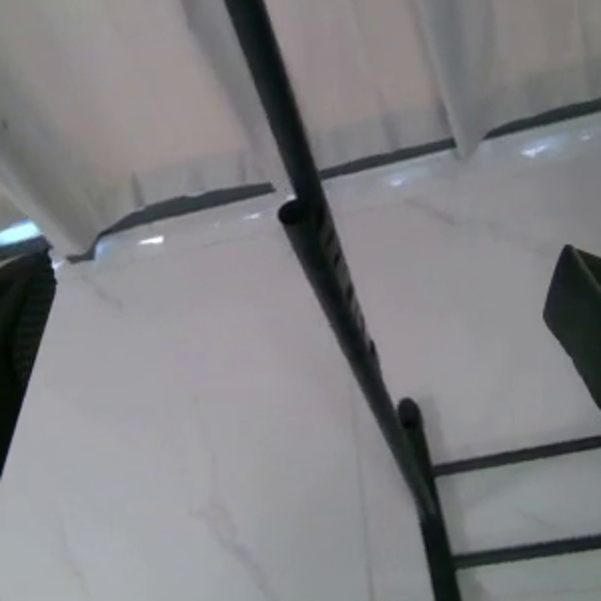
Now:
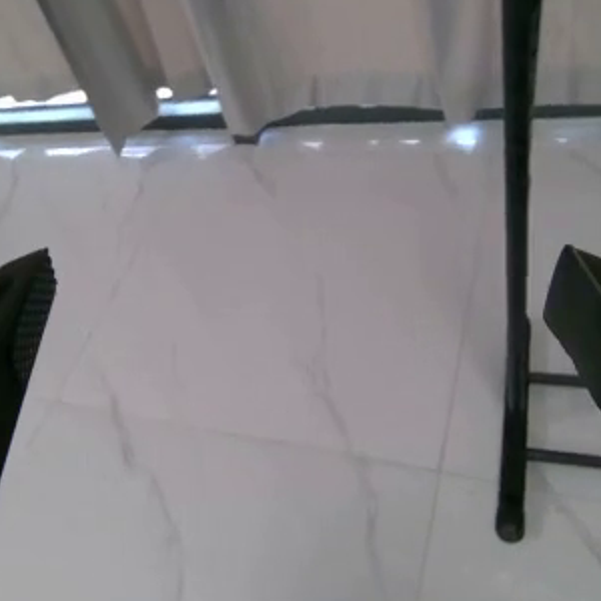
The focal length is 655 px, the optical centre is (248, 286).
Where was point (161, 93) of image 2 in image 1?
out of view
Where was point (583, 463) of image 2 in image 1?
[509, 554]
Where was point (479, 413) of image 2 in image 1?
[394, 522]
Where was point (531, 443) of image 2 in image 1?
[455, 549]
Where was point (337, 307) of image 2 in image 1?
[221, 434]
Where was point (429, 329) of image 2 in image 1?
[321, 436]
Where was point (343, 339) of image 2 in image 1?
[236, 470]
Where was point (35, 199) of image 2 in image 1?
out of view
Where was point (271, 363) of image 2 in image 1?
[168, 520]
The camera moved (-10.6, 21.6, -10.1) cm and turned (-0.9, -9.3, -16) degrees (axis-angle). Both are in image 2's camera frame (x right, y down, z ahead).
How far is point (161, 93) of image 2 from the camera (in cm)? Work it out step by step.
Same point in image 1: out of view, so can't triangulate
Depth by eye ≈ 182.6 cm
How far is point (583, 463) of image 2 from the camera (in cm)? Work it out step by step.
Same point in image 1: (509, 554)
Lens distortion: small
Corrected for the turn = (509, 554) rotated by (0.9, 9.3, 16) degrees = (546, 642)
Shift in y = 642 − 463 = 179 px
Pixels from centre = 642 − 286 = 356 px
Depth = (focal length × move down − pixels from centre × move ahead) / shift = (655 × 21.6 − 356 × (-10.1)) / 179 = (14148 − (-3595.6)) / 179 = 17743.6 / 179 = 99.1 cm
